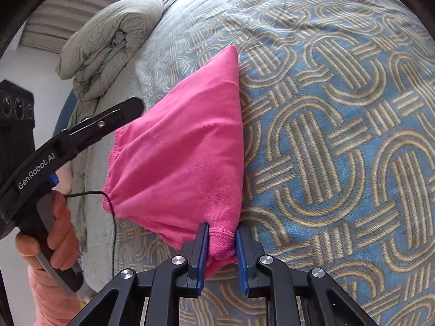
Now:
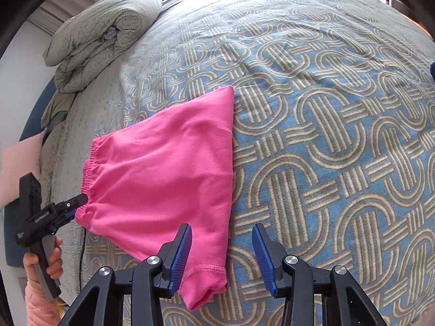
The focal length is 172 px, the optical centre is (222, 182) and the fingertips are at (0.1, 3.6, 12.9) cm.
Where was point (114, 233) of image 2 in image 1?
[135, 212]
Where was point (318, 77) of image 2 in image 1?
[321, 24]
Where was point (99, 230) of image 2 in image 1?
[123, 212]
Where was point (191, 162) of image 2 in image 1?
[201, 121]
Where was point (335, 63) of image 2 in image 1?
[336, 12]
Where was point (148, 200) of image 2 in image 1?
[163, 170]
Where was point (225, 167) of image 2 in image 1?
[232, 117]
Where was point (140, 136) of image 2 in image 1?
[155, 114]
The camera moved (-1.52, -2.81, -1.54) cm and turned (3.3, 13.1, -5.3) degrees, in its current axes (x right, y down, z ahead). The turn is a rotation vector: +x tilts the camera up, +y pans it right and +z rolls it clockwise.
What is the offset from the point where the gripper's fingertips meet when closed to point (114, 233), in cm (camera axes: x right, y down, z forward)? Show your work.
In image 1: (135, 212)
Lens distortion: too large to triangulate
Estimated depth ≈ 16.6 cm
Right of the camera ≈ -12.7 cm
Down from the camera ≈ 6.0 cm
Offset = (right, down, depth) - fingertips = (-12.7, 6.0, 16.6) - (0.1, 3.6, 12.9) = (-12.8, 2.4, 3.7) cm
Between the fingers? no
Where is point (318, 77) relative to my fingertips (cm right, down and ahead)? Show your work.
In image 1: (321, 24)
Lens distortion: too large to triangulate
Estimated depth ≈ 13.3 cm
Right of the camera ≈ 10.1 cm
Down from the camera ≈ -11.1 cm
Offset = (right, down, depth) - fingertips = (10.1, -11.1, 13.3) - (0.1, 3.6, 12.9) = (10.0, -14.7, 0.4) cm
Between the fingers? no
